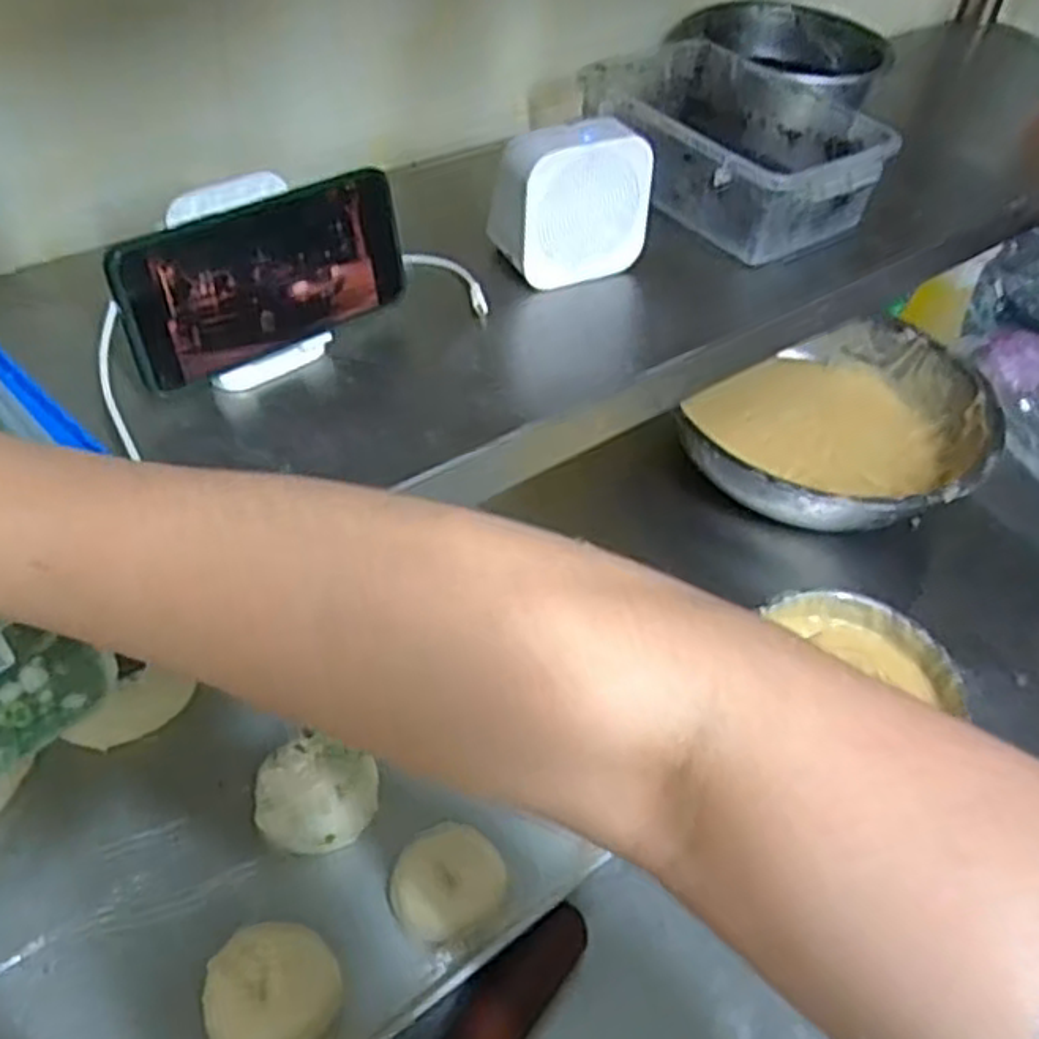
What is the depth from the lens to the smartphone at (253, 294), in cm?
50.6
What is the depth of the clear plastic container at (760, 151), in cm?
70.9
